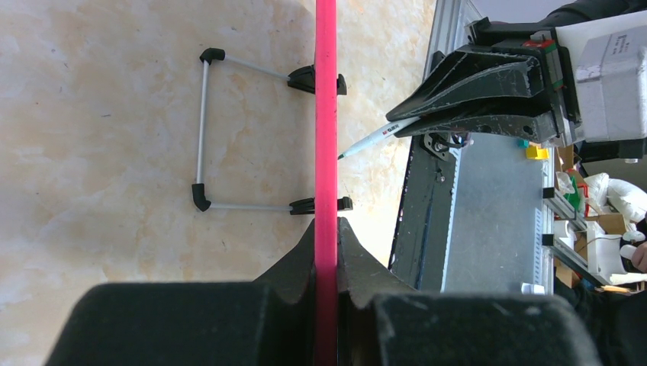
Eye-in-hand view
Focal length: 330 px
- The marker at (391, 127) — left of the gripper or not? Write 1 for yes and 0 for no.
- 0
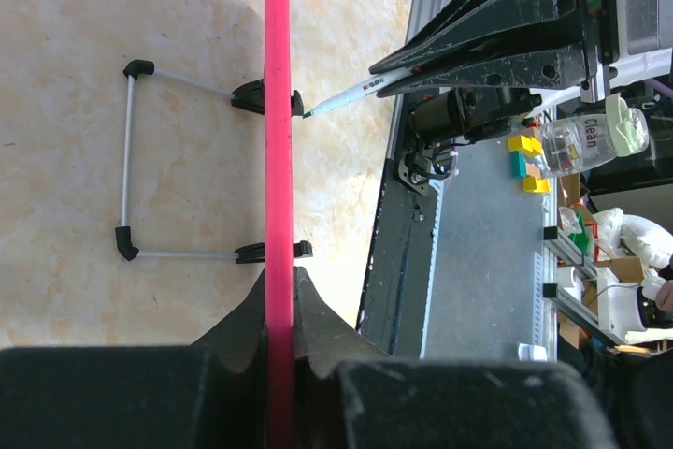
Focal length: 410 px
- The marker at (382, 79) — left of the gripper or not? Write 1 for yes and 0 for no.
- 0
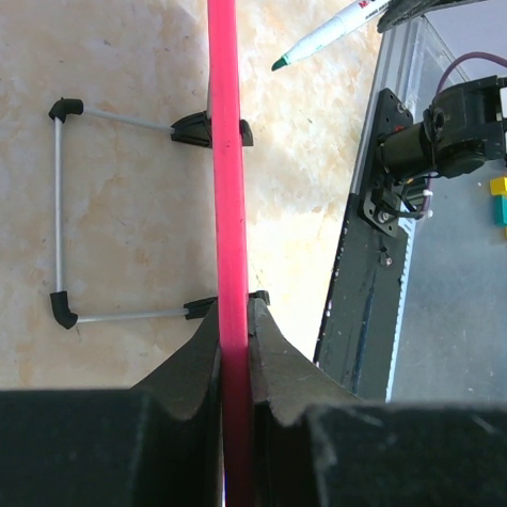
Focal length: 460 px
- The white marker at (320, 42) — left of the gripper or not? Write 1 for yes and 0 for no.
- 0
